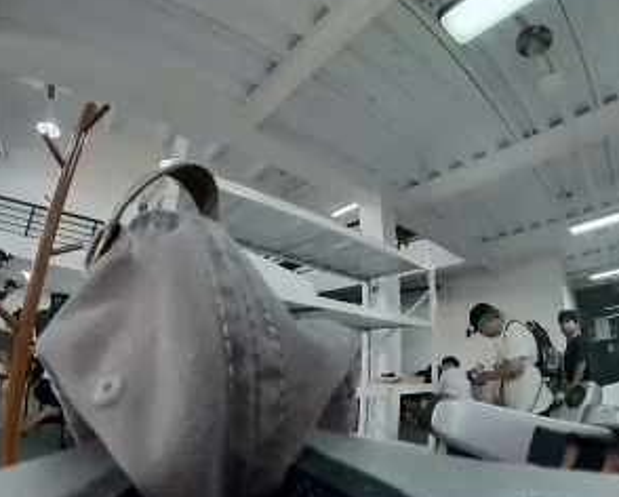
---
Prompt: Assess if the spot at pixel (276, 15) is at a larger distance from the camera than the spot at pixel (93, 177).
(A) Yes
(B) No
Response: B

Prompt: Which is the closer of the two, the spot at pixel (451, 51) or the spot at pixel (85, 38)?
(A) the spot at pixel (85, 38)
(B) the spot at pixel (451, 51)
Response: A

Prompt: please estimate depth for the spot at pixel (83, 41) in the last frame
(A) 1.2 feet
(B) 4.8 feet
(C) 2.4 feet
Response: B

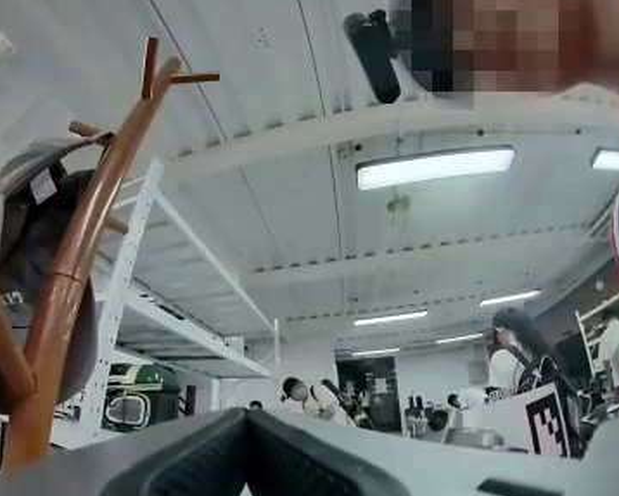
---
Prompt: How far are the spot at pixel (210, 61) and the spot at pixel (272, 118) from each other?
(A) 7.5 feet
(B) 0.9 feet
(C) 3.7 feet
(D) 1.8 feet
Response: D

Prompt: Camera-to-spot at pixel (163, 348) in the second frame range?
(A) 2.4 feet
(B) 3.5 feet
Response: B

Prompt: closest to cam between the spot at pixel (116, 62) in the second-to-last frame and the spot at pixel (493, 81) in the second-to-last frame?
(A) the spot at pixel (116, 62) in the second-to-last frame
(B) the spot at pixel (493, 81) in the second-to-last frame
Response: A

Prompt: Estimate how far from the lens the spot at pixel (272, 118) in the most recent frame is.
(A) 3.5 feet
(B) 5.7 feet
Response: B

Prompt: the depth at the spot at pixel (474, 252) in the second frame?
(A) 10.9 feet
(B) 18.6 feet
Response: A

